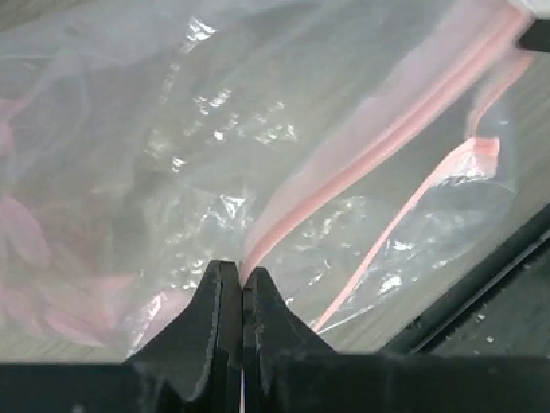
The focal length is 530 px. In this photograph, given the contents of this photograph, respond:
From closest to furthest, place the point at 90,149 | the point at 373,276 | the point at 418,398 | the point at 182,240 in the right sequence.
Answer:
the point at 418,398, the point at 90,149, the point at 182,240, the point at 373,276

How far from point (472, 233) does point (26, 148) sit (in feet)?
1.148

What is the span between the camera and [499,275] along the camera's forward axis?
0.481 metres

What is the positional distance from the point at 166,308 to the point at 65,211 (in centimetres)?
9.7

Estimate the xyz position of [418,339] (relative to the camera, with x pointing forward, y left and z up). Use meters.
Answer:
(0.463, -0.124, -0.115)

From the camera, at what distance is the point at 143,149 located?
32.8 centimetres

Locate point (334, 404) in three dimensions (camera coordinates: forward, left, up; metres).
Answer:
(0.033, -0.004, -0.012)

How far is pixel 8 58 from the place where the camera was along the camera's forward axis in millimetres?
287

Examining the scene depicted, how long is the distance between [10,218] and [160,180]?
0.093m

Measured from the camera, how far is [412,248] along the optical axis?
1.419 ft

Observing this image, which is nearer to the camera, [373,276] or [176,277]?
[176,277]

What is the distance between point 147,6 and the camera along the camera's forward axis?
1.013ft

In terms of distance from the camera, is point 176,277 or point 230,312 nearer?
point 230,312

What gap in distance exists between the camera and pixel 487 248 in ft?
1.517

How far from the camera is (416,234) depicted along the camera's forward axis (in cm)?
43.1

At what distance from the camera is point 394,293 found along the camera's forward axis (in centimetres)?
43.5

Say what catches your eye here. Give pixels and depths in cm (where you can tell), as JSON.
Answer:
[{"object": "bag", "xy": [131, 151], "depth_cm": 32.5}, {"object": "pink zipper", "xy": [385, 123]}]

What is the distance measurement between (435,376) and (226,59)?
1.048 ft
